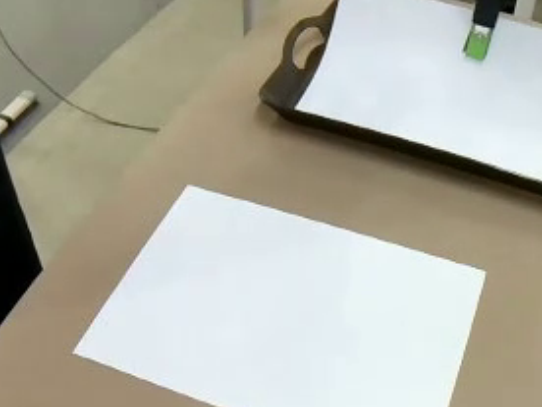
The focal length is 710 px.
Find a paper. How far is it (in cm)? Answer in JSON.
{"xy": [313, 329], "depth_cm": 57.8}
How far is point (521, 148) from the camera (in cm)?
73.2
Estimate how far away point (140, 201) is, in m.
0.653
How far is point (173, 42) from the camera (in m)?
2.332
